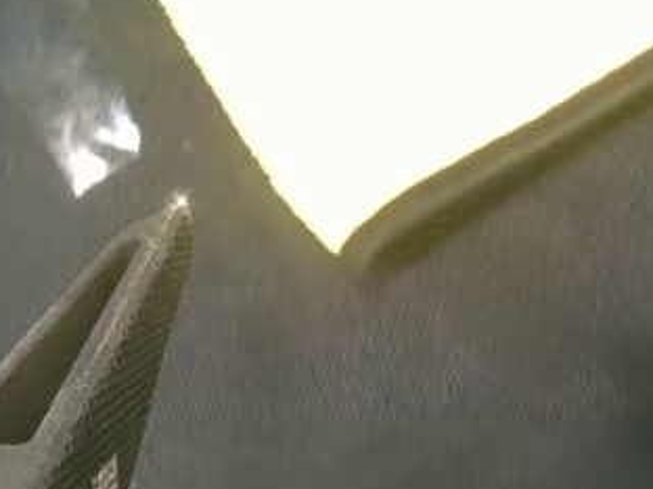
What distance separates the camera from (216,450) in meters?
0.19

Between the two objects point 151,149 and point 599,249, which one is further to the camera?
point 151,149

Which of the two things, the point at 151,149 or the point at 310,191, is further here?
the point at 151,149

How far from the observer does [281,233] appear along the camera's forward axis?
0.623ft

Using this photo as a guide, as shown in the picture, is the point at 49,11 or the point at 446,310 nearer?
the point at 446,310

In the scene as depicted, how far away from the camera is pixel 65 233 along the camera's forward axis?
0.661 feet

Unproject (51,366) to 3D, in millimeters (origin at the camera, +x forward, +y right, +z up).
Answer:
(94, -36, -16)

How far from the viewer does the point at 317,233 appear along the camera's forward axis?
188 mm

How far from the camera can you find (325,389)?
188 millimetres

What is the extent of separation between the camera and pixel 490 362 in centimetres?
17.9

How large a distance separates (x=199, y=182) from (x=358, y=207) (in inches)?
1.92

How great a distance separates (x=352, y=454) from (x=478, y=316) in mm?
52

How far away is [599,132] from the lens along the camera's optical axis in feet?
0.57

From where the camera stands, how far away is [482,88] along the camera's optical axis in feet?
0.57

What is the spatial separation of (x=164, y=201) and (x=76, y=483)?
12.1 centimetres

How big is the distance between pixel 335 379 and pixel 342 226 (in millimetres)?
44

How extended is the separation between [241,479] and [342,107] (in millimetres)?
107

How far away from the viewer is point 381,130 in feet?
0.58

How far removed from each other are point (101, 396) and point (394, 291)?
0.10 meters

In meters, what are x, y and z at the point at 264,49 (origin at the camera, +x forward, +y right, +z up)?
(0.184, -0.016, 0.052)

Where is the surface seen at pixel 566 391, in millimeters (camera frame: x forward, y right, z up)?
(175, 64, -40)
